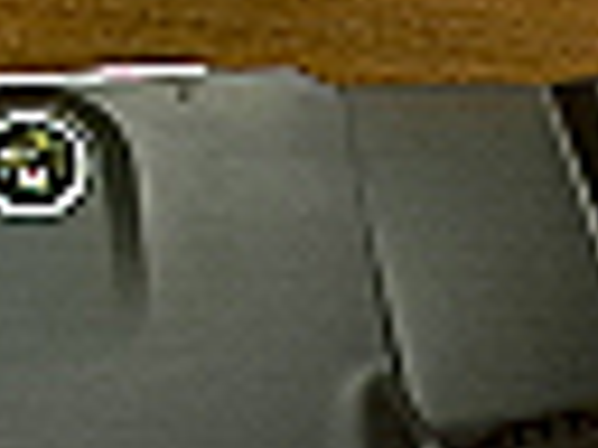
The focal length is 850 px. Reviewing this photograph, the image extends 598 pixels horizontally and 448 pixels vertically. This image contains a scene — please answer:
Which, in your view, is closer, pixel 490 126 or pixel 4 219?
pixel 4 219

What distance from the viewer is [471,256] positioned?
0.546 m

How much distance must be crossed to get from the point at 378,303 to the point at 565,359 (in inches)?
5.59

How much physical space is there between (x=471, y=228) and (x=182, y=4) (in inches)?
12.45

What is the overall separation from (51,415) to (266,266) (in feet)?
0.421

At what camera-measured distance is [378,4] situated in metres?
0.707

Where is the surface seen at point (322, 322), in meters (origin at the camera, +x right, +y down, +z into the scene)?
(0.014, 0.054, 0.474)

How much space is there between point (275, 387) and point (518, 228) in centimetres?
20.8

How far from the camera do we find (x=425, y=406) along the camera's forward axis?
1.636 feet

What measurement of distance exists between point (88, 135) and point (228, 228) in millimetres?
87

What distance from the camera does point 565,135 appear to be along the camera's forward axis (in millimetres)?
603

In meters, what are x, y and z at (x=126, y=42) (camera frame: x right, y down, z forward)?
(-0.126, -0.137, 0.671)

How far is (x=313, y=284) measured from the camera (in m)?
0.481

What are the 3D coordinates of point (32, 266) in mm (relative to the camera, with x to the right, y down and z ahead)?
(-129, 21, 455)

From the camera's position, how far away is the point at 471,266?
0.542 m

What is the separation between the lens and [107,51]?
2.178 ft

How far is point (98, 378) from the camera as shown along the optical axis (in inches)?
17.62

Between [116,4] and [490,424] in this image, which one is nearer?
[490,424]

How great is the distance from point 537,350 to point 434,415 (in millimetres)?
85

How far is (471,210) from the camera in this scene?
0.561 metres

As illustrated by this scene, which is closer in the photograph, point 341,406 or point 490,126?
point 341,406
